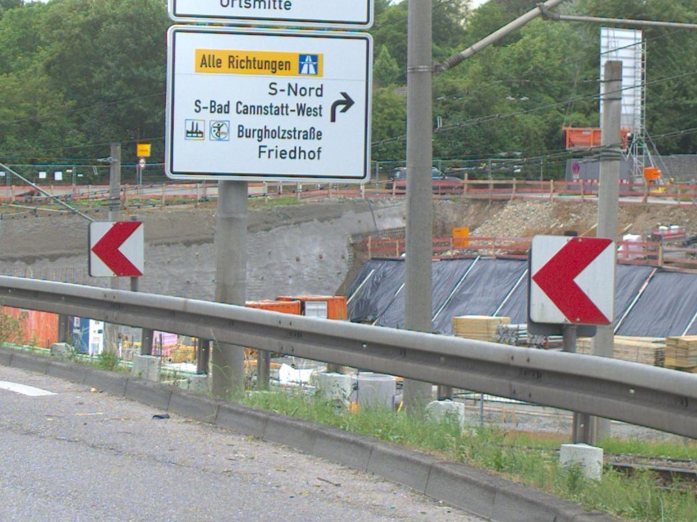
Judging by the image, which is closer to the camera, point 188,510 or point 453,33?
point 188,510

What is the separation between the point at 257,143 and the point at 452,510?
7561 millimetres

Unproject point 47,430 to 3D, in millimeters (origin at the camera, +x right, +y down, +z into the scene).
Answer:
(-2096, 1175, 15495)

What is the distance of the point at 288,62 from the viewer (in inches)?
731

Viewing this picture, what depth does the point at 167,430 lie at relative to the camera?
50.4 feet

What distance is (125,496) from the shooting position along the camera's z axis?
1193 centimetres

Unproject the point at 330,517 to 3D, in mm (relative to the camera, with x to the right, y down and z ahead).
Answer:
(-88, 1261, 11027)

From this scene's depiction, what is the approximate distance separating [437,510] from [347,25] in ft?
26.3

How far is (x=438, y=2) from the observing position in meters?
18.8

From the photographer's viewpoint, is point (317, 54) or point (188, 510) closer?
point (188, 510)

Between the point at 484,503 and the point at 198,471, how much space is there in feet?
7.38

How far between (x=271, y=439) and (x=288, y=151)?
427 centimetres

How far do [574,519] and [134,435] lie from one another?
18.3ft

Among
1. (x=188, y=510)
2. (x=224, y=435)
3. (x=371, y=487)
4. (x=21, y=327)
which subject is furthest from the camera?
(x=21, y=327)

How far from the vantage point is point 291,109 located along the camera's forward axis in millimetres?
18581

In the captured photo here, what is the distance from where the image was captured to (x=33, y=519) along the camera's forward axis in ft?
35.9

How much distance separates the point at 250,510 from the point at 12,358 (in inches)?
378

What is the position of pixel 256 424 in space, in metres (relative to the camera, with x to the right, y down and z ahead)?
(-0.63, 1.11, 15.22)

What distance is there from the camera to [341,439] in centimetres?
1362

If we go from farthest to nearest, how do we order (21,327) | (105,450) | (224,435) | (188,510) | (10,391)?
1. (21,327)
2. (10,391)
3. (224,435)
4. (105,450)
5. (188,510)

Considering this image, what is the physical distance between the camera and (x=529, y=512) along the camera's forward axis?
1063cm

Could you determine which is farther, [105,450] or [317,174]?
[317,174]

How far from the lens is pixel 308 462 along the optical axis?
533 inches
